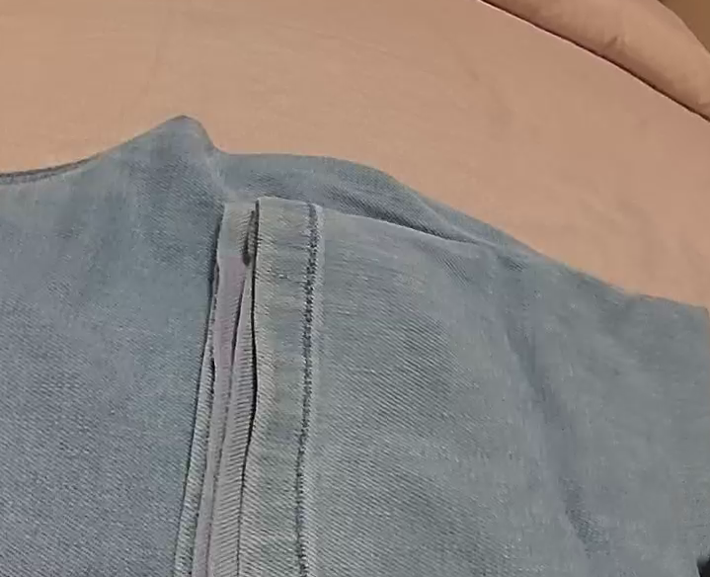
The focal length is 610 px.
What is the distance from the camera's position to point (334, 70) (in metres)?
0.314

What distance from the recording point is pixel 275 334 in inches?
5.84

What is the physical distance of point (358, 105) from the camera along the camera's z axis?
0.954 ft

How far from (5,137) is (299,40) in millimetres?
191

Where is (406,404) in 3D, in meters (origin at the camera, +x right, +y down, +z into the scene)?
(0.013, 0.028, 0.149)

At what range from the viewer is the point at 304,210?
6.82 inches

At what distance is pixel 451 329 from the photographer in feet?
0.553

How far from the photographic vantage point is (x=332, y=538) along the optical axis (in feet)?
0.399

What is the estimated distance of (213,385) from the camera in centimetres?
13.9

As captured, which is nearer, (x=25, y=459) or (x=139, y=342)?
(x=25, y=459)

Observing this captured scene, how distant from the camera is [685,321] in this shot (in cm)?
23.7

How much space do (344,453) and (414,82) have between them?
26.5cm

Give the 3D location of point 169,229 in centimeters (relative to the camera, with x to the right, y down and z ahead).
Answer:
(-5.0, -1.8, 16.4)

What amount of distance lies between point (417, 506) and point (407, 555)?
1.2 centimetres

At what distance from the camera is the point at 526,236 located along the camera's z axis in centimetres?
26.1

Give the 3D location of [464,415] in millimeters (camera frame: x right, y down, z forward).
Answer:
(29, 32, 154)

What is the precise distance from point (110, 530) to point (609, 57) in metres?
0.740

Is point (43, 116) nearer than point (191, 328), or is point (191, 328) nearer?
point (191, 328)

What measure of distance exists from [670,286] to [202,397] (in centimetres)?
25.3

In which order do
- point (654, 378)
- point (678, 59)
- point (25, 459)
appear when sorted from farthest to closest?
1. point (678, 59)
2. point (654, 378)
3. point (25, 459)

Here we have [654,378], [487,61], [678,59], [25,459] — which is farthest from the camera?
[678,59]

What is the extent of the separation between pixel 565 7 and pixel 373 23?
1.123 ft

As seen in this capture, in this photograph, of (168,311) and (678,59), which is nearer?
(168,311)
